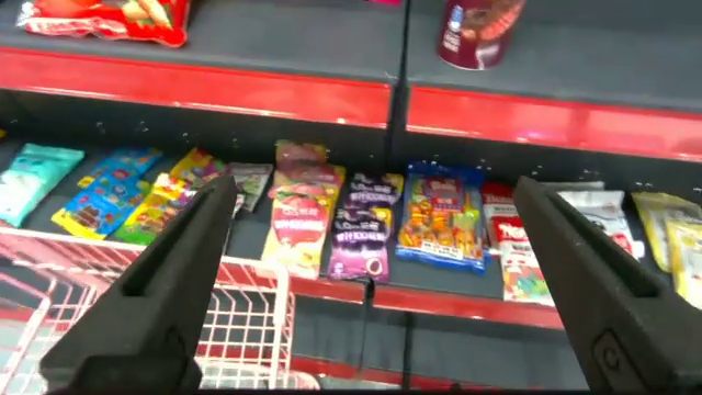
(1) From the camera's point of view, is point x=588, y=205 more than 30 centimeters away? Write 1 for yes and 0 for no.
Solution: 1
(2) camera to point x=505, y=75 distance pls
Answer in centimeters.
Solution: 31.6 centimeters
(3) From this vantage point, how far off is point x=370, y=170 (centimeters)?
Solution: 80.7 centimeters
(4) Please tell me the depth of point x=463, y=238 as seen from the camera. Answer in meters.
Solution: 0.657 meters
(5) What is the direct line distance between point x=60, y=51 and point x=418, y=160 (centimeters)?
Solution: 61.4 centimeters
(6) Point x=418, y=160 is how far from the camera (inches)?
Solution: 30.5 inches
